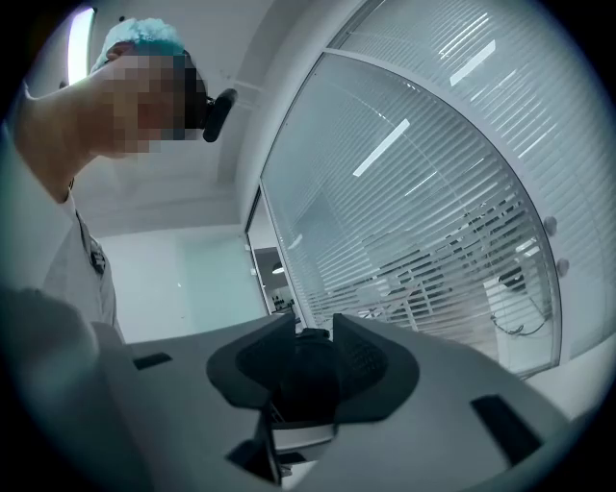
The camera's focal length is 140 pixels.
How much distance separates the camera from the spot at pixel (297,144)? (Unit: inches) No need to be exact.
It's roughly 29 in from the lens.
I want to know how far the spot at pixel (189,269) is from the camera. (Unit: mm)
Roughly 1397 mm from the viewpoint.
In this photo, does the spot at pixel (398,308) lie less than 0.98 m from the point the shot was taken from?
Yes.
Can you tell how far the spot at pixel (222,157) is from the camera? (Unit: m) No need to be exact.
About 1.70 m from the camera.
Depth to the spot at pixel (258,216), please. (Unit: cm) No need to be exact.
Around 165 cm.
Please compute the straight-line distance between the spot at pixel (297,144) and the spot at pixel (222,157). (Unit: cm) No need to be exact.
About 165 cm apart.
